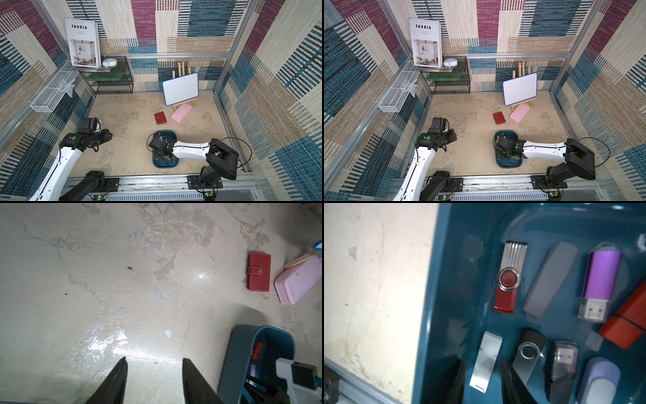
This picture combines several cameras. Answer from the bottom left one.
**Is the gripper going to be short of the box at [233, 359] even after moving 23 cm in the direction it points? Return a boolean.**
False

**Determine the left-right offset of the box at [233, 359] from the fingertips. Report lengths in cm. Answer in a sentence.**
The left-right offset of the box at [233, 359] with respect to the end effector is 20 cm to the right.

